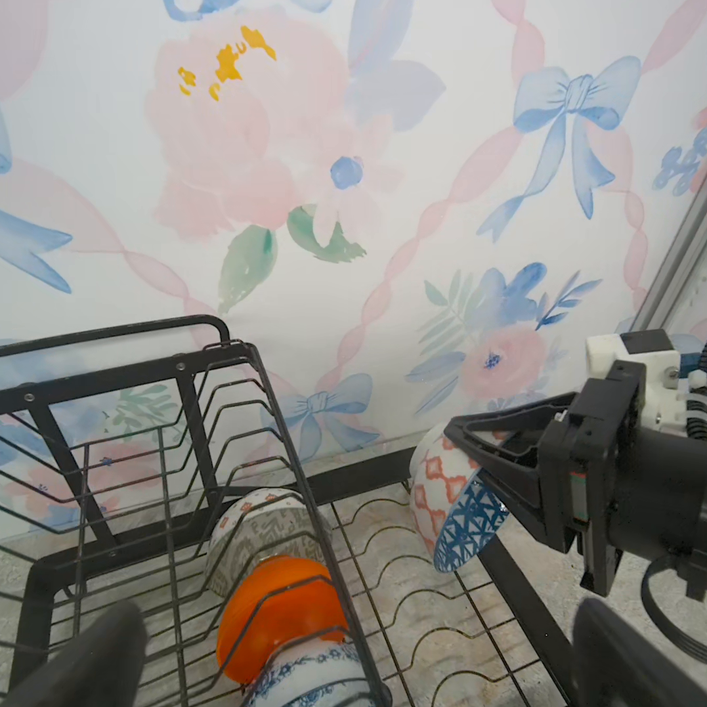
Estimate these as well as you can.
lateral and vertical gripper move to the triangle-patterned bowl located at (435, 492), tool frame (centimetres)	right: 5.0; down: 9.8
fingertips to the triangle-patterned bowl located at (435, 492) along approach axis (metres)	0.152
